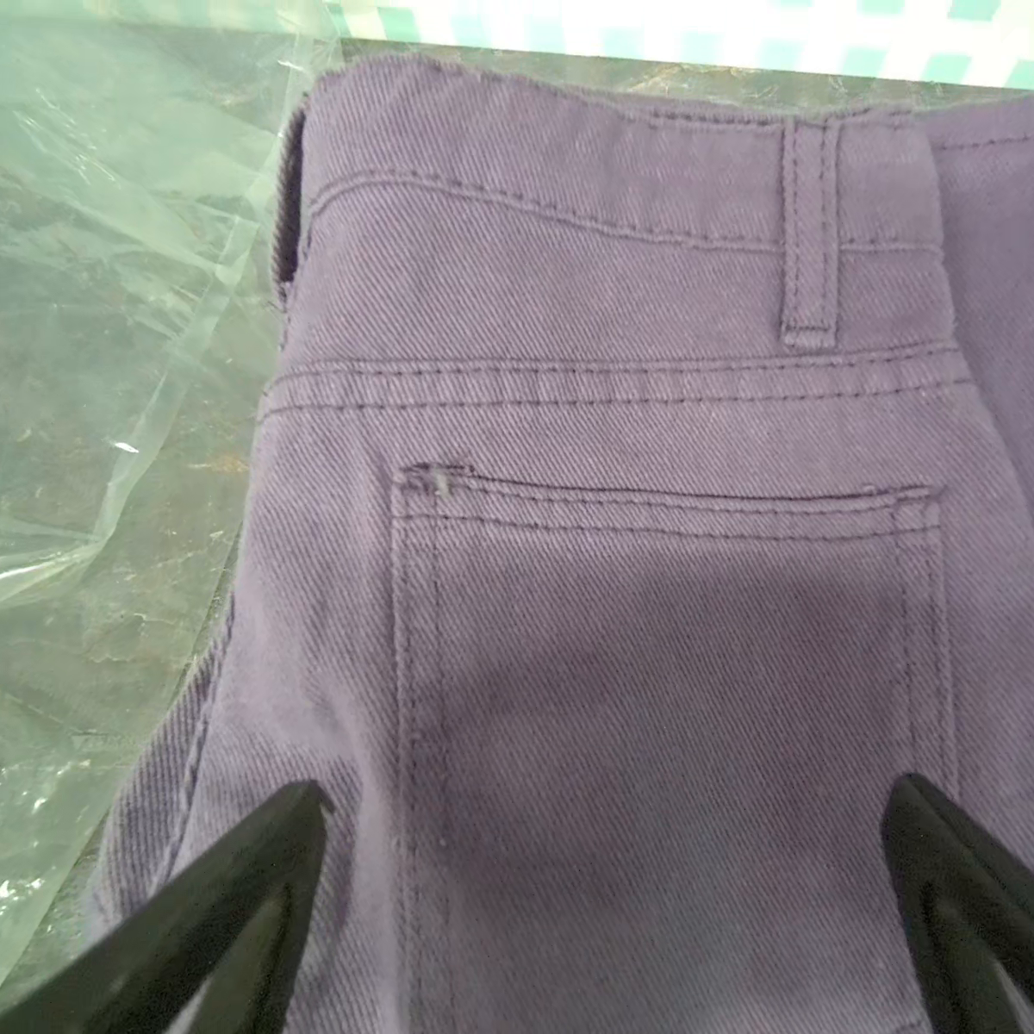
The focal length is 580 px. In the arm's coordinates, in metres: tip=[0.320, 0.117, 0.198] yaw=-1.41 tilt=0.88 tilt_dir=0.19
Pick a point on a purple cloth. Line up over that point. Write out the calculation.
Purple cloth: pixel (762, 489)
Where the gripper would land: (609, 819)
Error right in the picture: about 0.036 m
Error up in the picture: about 0.067 m
Picture right, in the arm's axes = (cos(yaw), sin(yaw)) = (cos(-1.41), sin(-1.41)) = (0.160, -0.987)
Picture up, in the arm's axes = (-sin(yaw), cos(yaw)) = (0.987, 0.160)
Move = error right * picture right + error up * picture up = 0.036 * (0.160, -0.987) + 0.067 * (0.987, 0.160) = (0.072, -0.025) m
Goal = tip + move = (0.320, 0.117) + (0.072, -0.025) = (0.392, 0.092) m
Distance to move = sqrt(0.072^2 + (-0.025)^2) = 0.076 m
Lined up before the move (within 0.02 m)? 0.076 >= 0.02, so no
